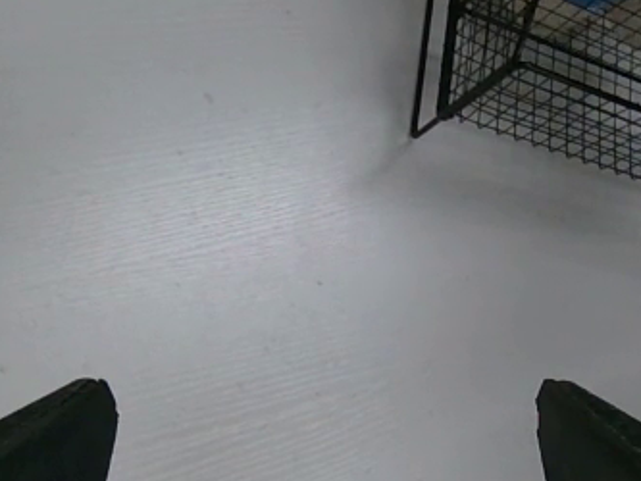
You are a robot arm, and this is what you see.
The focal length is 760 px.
the basket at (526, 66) L/R of the fingertips - right
